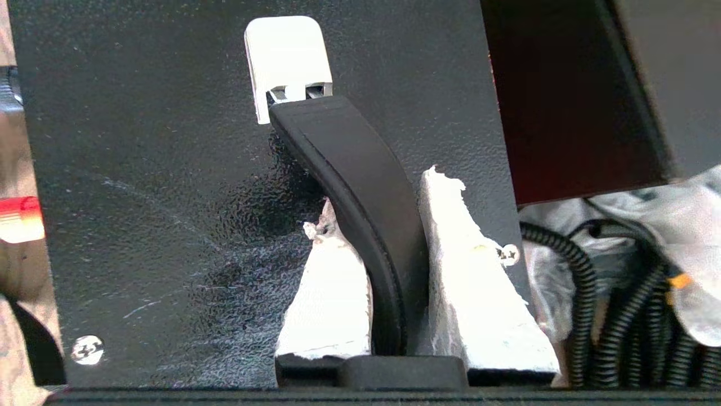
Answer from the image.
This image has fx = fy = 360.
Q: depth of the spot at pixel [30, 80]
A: Roughly 5.0 inches
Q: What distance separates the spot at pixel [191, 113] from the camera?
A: Roughly 5.4 inches
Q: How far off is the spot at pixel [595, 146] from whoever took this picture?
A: Roughly 9.8 inches
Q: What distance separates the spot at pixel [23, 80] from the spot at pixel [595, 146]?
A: Roughly 12.0 inches
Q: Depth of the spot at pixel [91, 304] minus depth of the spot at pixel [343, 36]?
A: Roughly -1.1 inches
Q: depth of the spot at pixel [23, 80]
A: Roughly 5.0 inches
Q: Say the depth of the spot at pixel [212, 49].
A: Roughly 5.5 inches
